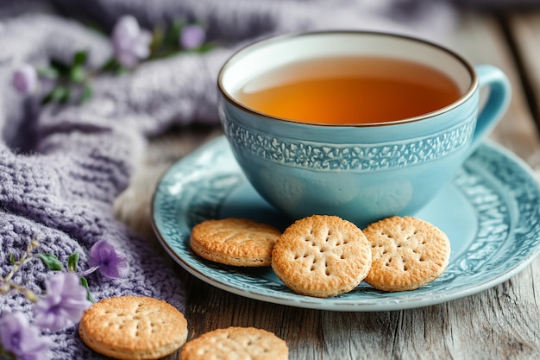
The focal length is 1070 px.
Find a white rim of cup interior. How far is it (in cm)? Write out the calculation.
Position in the image: (347, 33)
Edge pixels: (220, 72), (476, 77)
Apparent size = sqrt((476 - 220)^2 + (77 - 72)^2) = 256 px
True size: about 10.9 cm
Distance = focal length * true size / apparent size = 1070 * 10.9 / 256 = 45.6 cm
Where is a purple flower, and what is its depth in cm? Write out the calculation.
Position in the image: (61, 302)
Edge pixels: (43, 327), (78, 276)
Apparent size = sqrt((78 - 43)^2 + (327 - 276)^2) = 62 px
True size: about 2.1 cm
Distance = focal length * true size / apparent size = 1070 * 2.1 / 62 = 36.2 cm
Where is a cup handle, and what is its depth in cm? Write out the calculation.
Position in the image: (492, 102)
Edge pixels: (472, 151), (498, 67)
Apparent size = sqrt((498 - 472)^2 + (151 - 67)^2) = 88 px
True size: about 3.9 cm
Distance = focal length * true size / apparent size = 1070 * 3.9 / 88 = 47.4 cm
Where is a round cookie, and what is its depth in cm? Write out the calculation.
Position in the image: (322, 256)
Edge pixels: (272, 258), (370, 254)
Apparent size = sqrt((370 - 272)^2 + (258 - 254)^2) = 98 px
True size: about 3.7 cm
Distance = focal length * true size / apparent size = 1070 * 3.7 / 98 = 40.4 cm
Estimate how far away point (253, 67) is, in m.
0.471
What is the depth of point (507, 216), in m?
0.453
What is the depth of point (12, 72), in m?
0.537
